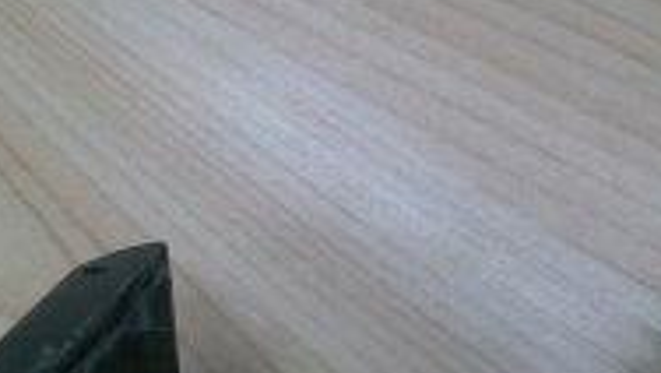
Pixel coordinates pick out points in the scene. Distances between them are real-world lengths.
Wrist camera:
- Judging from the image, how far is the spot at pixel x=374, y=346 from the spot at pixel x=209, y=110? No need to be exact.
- 51 mm.
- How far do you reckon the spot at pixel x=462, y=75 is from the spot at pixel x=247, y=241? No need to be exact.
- 48 mm.
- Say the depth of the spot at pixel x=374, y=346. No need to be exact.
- 109 mm.
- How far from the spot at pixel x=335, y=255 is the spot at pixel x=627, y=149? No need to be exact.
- 52 mm.
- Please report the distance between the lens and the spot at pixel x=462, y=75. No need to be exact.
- 135 mm.
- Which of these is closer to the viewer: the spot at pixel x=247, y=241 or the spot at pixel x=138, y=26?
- The spot at pixel x=247, y=241.
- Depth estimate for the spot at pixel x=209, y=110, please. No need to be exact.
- 134 mm.
